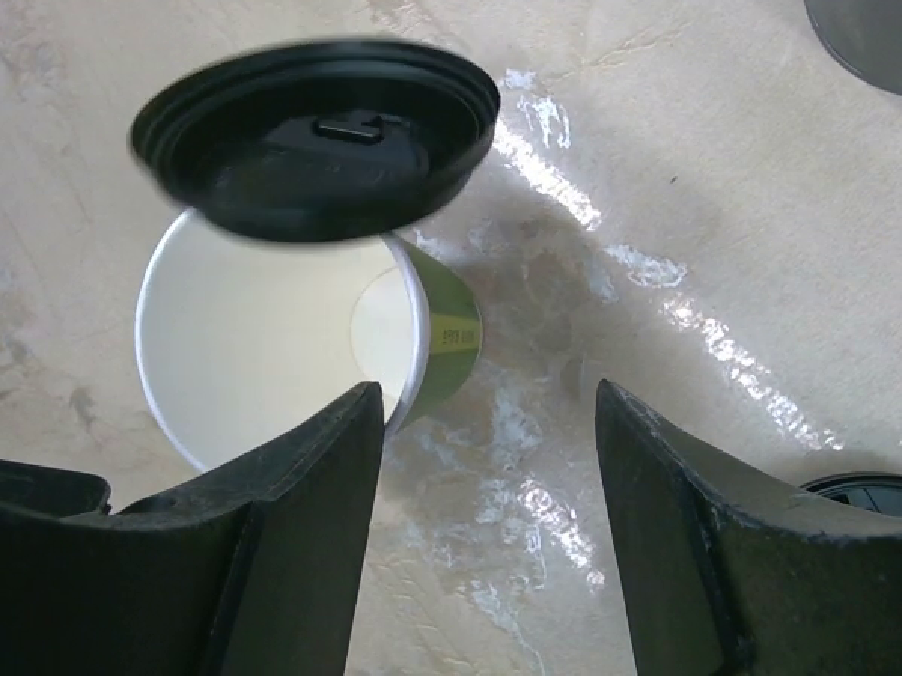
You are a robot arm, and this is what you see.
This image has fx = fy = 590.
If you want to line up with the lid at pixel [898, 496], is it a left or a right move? right
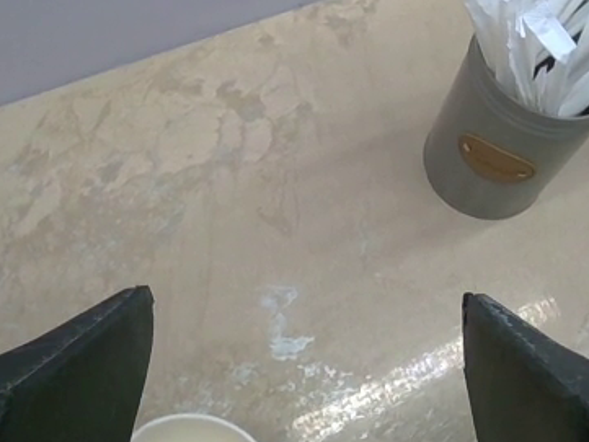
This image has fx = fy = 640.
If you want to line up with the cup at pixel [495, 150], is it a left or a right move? right
